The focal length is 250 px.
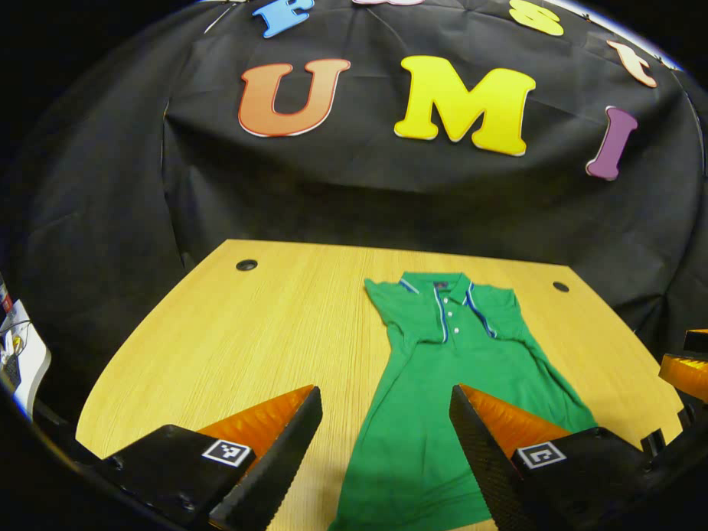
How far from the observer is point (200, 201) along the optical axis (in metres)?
0.627

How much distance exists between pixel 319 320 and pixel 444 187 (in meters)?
0.462

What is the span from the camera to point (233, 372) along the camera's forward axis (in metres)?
0.275

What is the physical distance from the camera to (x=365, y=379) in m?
0.280

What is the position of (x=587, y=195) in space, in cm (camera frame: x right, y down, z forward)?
(63.4, -22.7, 40.9)

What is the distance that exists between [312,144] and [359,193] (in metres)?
0.187

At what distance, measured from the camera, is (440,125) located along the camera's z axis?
459 mm

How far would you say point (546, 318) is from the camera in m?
0.360

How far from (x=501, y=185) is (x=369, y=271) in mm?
420

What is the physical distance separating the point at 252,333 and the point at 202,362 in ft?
0.326

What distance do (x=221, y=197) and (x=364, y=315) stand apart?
0.574 metres

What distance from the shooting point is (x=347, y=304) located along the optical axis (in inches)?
15.96

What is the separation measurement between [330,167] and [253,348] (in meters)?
0.483

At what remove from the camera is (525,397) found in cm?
22.7

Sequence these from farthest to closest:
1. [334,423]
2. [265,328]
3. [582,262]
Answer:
1. [582,262]
2. [265,328]
3. [334,423]

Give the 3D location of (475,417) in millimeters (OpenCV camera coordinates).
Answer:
(52, 81, 81)

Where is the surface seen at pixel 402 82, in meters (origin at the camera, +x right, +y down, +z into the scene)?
(0.093, -0.494, 0.410)

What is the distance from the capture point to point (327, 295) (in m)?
0.424

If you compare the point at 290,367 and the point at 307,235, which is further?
the point at 307,235

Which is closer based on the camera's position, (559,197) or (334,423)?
(334,423)

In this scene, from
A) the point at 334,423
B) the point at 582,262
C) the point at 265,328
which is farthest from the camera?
the point at 582,262

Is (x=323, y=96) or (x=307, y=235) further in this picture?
(x=307, y=235)

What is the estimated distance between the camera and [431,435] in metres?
0.206
